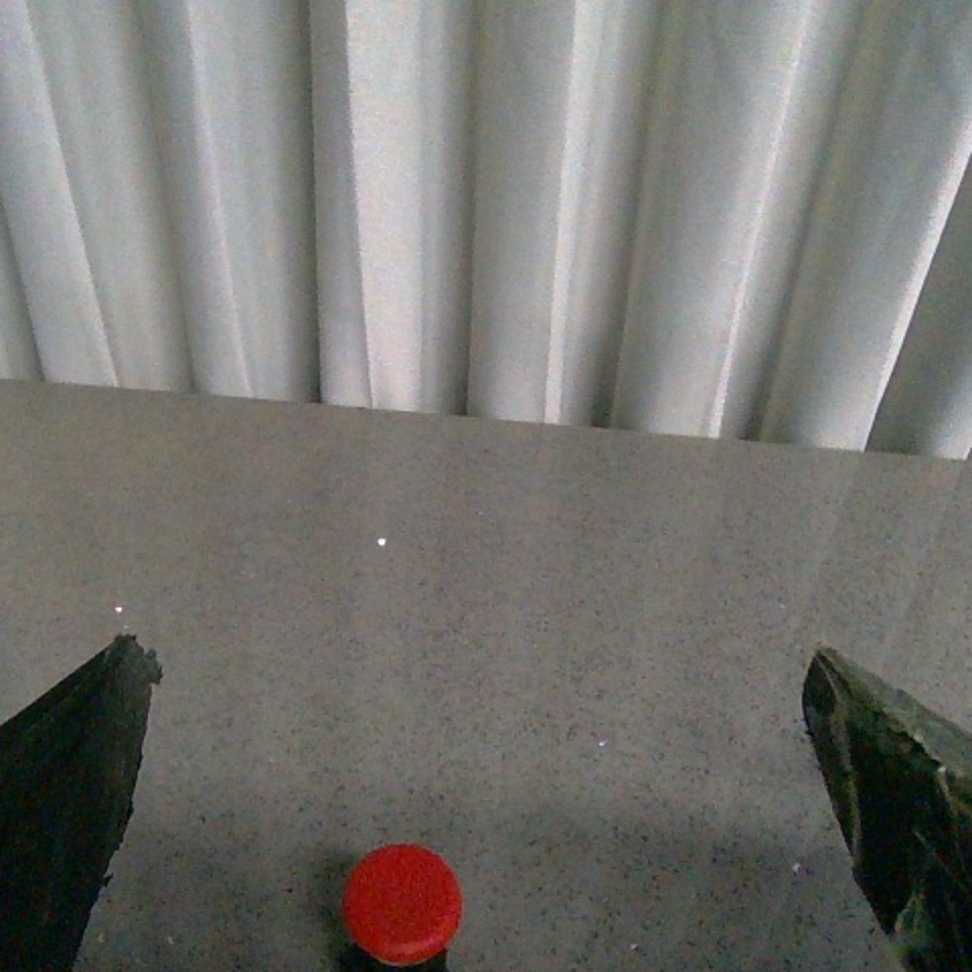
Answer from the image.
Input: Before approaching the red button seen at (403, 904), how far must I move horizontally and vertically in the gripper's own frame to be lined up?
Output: Left: 0.006 metres / down: 0.171 metres
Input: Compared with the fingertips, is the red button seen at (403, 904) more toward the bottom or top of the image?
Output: Bottom
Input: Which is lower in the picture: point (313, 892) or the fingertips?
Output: Point (313, 892)
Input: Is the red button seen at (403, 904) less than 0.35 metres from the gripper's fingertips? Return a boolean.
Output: True
